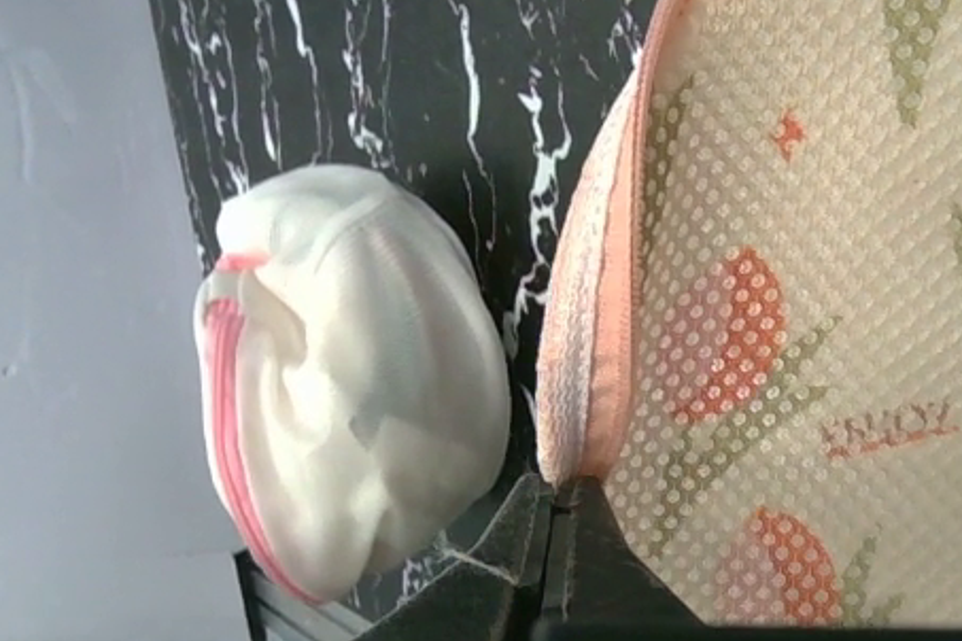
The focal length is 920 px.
**How long is the bag at (349, 349) in actual size? Tell me briefly.**
Around 16.2 cm, longest side.

**How wide is the bag at (349, 349) where the fingers would close on it? Tell me briefly.**
I'd say 11.1 cm.

**Give the depth of the bag at (349, 349) relative to the camera. Tell me briefly.**
The bag at (349, 349) sits about 32.7 cm away.

